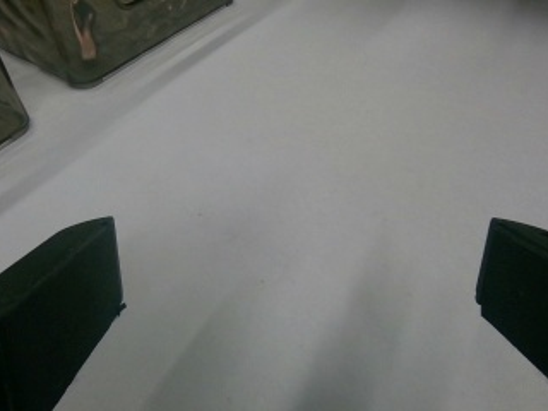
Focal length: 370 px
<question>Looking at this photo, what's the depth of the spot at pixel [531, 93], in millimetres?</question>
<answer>Its depth is about 253 mm.</answer>
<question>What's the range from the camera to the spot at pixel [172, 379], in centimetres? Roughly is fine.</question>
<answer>It's roughly 12 cm from the lens.</answer>
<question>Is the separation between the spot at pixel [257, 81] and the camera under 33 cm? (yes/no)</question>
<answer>yes</answer>
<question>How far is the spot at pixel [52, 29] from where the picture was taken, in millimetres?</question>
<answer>Maybe 174 mm.</answer>
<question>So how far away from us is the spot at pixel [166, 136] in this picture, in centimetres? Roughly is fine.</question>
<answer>The camera is 19 cm from the spot at pixel [166, 136].</answer>
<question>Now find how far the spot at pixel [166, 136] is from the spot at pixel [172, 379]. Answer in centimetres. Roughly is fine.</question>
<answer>Roughly 12 cm in a straight line.</answer>
